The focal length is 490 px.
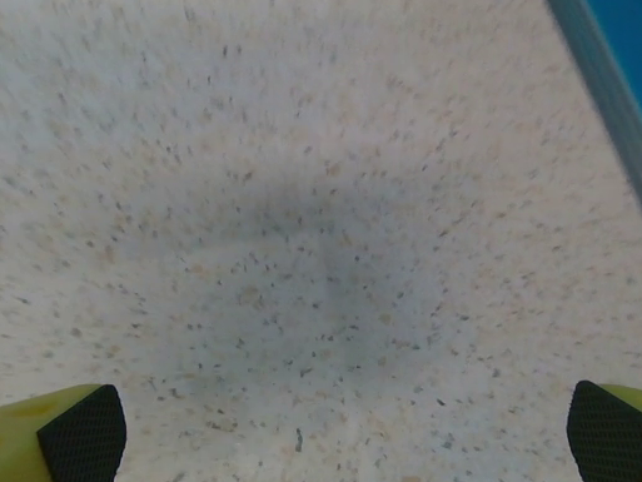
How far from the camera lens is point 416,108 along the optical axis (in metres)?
0.238

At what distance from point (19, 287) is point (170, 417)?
2.74 inches

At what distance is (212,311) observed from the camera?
0.608 feet

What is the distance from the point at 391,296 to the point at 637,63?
236mm

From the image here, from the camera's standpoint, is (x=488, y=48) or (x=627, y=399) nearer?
(x=627, y=399)

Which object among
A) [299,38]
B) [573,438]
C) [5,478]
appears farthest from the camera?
[299,38]

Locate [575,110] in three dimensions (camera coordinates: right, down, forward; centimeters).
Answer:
(14.1, -7.2, 26.3)

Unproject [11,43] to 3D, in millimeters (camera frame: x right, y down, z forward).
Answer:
(-127, -81, 202)

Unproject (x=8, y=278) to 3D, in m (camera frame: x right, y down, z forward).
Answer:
(-0.109, 0.013, 0.174)

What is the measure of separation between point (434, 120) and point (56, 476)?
8.30 inches

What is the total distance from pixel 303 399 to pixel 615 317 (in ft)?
0.498

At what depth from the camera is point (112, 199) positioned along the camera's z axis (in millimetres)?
191

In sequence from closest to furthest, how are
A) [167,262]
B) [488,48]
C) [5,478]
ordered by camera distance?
1. [5,478]
2. [167,262]
3. [488,48]

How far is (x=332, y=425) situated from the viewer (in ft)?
0.594

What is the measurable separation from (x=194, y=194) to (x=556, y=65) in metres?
0.215

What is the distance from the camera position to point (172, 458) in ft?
0.547

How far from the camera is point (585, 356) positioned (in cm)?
21.4

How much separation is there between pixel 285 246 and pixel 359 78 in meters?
0.095

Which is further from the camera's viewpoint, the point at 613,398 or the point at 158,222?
the point at 158,222

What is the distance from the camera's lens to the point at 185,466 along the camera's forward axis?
16.7 centimetres

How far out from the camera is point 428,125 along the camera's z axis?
9.30 inches

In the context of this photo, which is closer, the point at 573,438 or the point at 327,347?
the point at 573,438

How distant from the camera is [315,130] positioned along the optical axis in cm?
22.1
